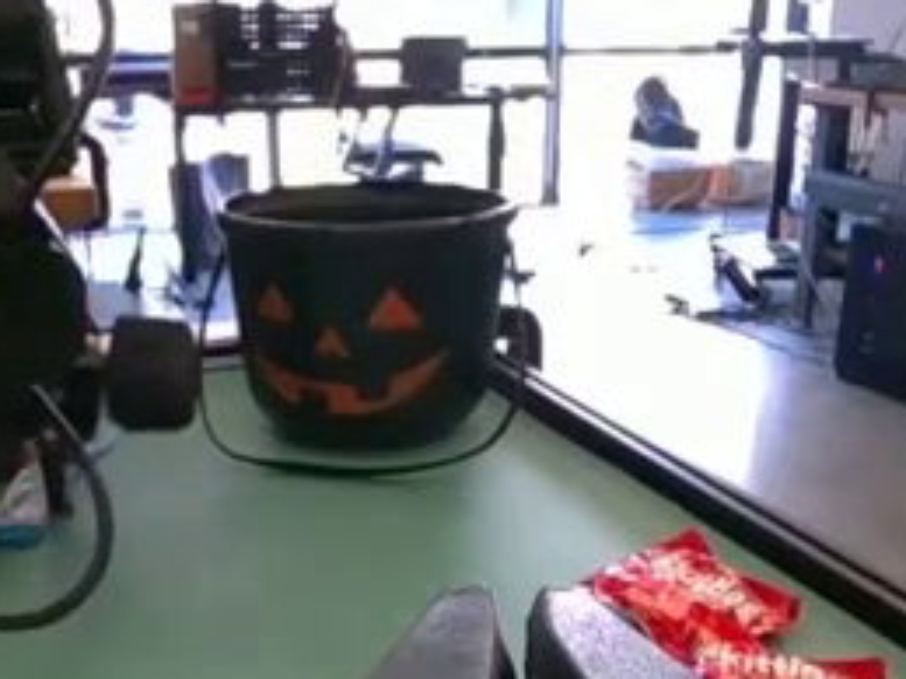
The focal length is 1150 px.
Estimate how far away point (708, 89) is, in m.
4.366
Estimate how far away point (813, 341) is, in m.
3.847
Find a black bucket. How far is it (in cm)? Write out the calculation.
Position in the image: (369, 260)
Endpoints: (238, 323), (496, 308)
Span in pixels = √((496 − 238)² + (323 − 308)²) = 258 px
Real span ≈ 13.5 cm
Distance = focal length × real span ÷ span in pixels = 1150 × 13.5 ÷ 258 = 60.2 cm
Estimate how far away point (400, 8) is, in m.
3.977
